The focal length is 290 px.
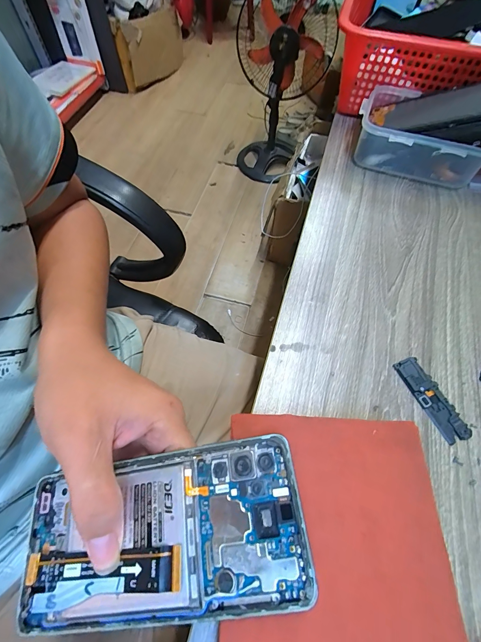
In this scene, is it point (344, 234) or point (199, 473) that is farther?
point (344, 234)

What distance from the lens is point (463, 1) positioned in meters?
0.333

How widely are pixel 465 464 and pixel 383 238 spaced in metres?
0.207

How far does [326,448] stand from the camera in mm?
174

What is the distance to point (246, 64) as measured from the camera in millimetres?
1063

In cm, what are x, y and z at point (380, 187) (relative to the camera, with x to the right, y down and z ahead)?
(16.1, -15.3, 33.8)

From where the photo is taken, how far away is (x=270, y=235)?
1079 millimetres

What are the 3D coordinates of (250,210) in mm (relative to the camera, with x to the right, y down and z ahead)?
(43, -483, 1290)

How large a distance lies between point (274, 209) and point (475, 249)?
0.760 m

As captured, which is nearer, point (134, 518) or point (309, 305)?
point (134, 518)

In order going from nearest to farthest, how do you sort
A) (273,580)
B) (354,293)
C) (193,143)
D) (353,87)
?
1. (273,580)
2. (354,293)
3. (353,87)
4. (193,143)

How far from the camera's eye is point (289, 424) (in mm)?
179

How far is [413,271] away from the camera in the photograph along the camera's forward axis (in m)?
0.281

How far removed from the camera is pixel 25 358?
245 mm

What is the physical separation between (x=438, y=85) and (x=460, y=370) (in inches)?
12.80

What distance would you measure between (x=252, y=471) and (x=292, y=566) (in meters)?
0.044

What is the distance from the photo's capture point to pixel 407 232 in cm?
30.4

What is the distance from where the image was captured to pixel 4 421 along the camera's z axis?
232mm

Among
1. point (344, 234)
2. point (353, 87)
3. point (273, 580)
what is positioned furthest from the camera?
point (353, 87)

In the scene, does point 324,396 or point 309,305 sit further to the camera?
point 309,305

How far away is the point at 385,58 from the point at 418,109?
0.067m

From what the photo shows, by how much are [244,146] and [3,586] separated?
68.94 inches

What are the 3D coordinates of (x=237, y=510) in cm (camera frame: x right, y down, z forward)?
(-0.1, 9.9, 15.4)
